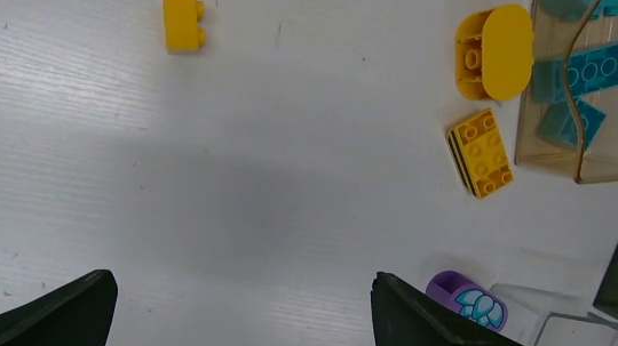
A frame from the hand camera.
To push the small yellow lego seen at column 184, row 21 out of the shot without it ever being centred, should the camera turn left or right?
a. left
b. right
b. right
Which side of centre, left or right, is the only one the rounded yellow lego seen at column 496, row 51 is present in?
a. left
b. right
b. right
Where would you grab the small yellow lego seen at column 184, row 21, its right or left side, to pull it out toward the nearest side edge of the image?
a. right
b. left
b. left
